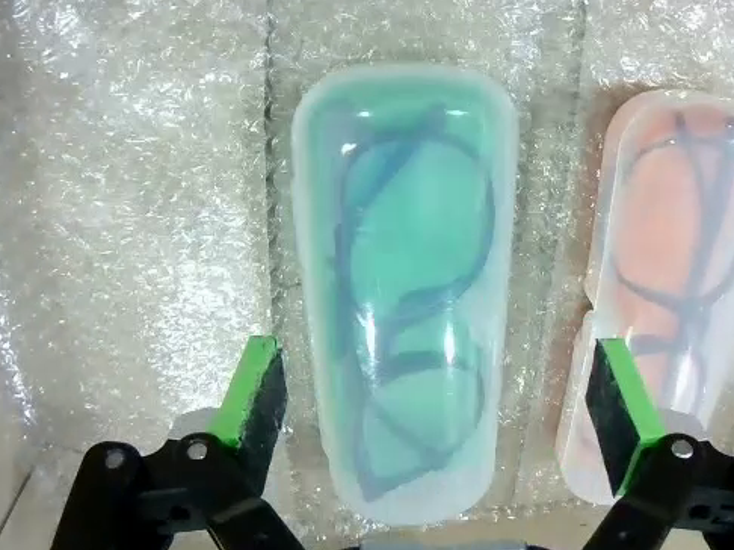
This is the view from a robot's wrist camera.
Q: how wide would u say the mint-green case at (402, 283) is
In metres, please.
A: About 0.067 metres across.
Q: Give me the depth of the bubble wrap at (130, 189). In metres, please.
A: Roughly 0.156 metres from the viewpoint.
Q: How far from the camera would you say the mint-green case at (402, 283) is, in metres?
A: Depth: 0.163 metres.
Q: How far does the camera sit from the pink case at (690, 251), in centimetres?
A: Depth: 17.0 centimetres.
